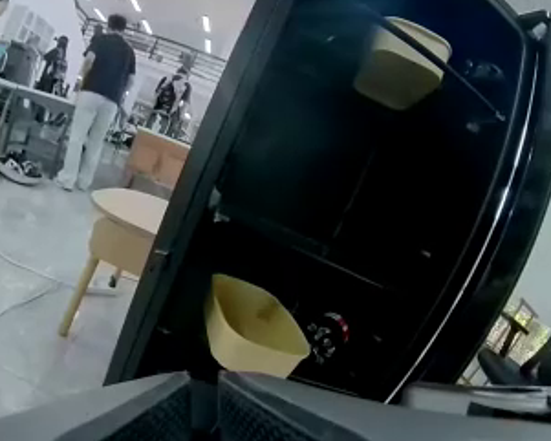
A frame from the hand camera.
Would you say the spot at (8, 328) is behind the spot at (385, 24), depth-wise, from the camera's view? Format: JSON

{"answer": true}

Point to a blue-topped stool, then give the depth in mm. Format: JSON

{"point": null, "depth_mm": null}

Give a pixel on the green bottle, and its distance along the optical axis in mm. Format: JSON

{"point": null, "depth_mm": null}

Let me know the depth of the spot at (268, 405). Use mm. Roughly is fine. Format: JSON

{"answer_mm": 80}

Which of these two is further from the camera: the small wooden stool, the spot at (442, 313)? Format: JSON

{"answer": "small wooden stool"}

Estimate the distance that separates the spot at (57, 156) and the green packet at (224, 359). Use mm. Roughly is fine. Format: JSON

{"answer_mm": null}

